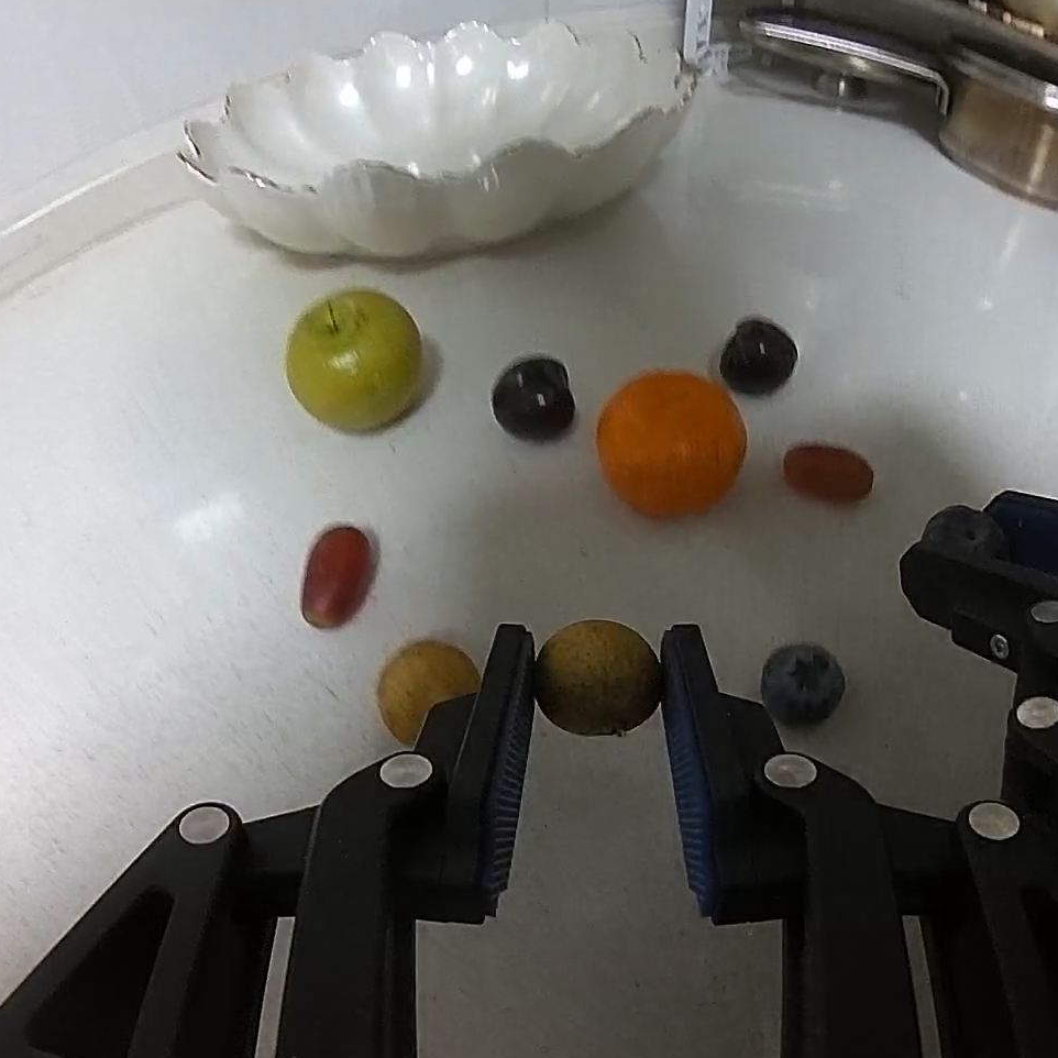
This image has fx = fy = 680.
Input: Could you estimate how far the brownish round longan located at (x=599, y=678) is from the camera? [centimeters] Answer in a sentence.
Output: Measured from the camera, the brownish round longan located at (x=599, y=678) is 11.1 cm away.
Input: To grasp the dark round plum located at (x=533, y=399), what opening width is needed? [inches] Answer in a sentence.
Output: Measured across, the dark round plum located at (x=533, y=399) comes to 1.1 in.
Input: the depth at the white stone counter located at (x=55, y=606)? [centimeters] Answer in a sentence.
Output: Measured from the camera, the white stone counter located at (x=55, y=606) is 17.8 cm away.
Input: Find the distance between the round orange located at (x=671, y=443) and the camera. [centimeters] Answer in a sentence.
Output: Seen from the camera, the round orange located at (x=671, y=443) lies at a depth of 19.0 cm.
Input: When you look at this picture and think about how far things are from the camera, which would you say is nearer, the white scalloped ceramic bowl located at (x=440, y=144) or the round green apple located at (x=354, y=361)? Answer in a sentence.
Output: Between the round green apple located at (x=354, y=361) and the white scalloped ceramic bowl located at (x=440, y=144), the nearer to the camera turns out to be the round green apple.
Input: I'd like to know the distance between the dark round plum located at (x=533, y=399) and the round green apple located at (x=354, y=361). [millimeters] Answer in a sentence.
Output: Between the dark round plum located at (x=533, y=399) and the round green apple located at (x=354, y=361), the distance is 60 mm.
